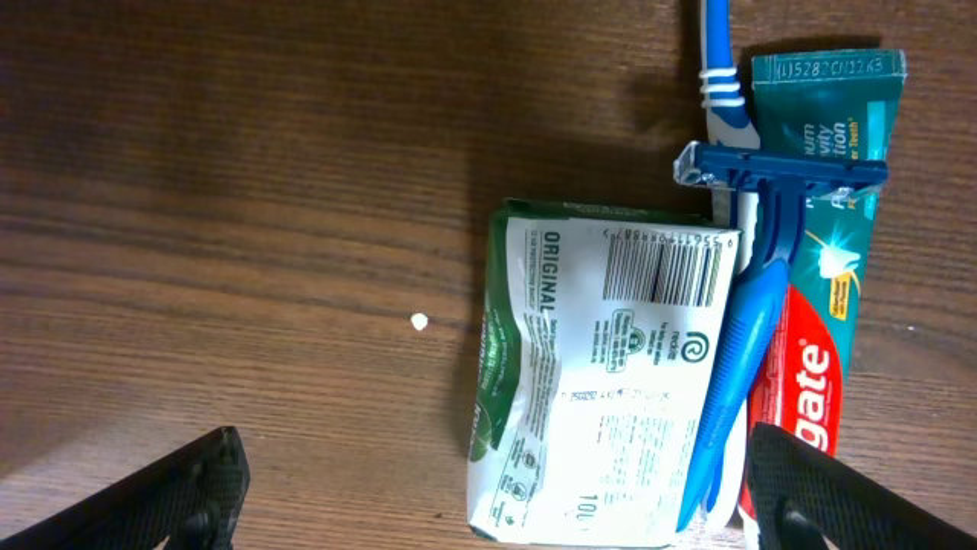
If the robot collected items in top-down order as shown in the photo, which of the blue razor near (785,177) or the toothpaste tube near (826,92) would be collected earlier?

the toothpaste tube

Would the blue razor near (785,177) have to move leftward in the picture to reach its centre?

yes

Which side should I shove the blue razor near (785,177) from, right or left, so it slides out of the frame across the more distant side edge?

right

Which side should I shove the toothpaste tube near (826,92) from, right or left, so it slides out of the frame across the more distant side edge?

right

